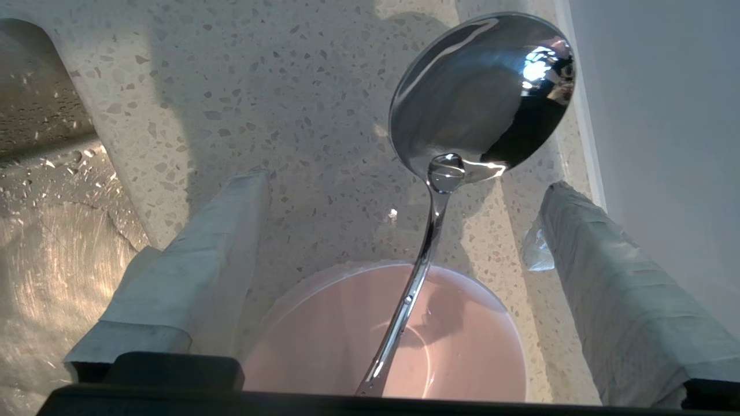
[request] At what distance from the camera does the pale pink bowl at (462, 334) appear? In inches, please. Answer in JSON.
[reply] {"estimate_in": 6.4}
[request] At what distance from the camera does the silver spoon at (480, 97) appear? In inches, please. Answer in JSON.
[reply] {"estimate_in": 3.8}
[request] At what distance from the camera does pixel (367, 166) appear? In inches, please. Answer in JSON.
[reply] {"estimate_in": 6.4}
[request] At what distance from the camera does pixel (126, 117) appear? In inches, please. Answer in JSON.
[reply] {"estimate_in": 5.2}
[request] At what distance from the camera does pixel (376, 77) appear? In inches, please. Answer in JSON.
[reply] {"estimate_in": 6.3}
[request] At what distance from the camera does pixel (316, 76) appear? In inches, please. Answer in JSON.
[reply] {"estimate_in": 6.0}
